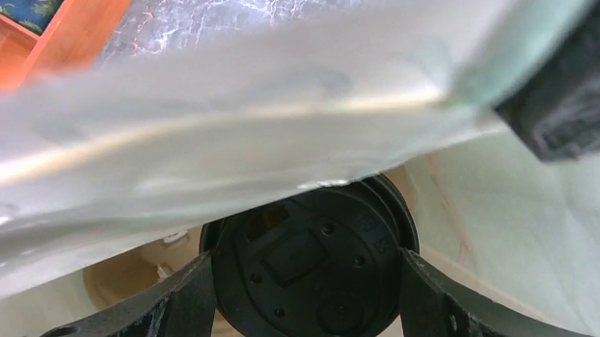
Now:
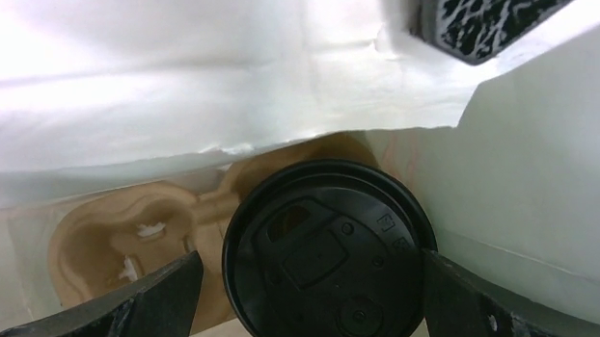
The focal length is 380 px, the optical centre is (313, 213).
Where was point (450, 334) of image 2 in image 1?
on the gripper
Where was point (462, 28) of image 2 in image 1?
moved
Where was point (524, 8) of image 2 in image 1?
moved
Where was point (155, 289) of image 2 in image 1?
on the gripper
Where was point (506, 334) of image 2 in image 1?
on the gripper
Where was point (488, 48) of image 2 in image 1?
moved
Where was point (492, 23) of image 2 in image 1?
moved
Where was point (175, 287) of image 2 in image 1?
on the gripper
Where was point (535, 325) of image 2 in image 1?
on the gripper
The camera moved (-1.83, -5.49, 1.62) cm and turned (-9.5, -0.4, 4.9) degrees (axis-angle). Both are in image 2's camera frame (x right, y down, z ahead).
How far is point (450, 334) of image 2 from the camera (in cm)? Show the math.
In image 1: it moves with the camera, so can't triangulate
Depth ≈ 11.5 cm
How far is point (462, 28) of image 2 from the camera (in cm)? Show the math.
In image 1: it moved, so can't triangulate
Depth ≈ 4.7 cm
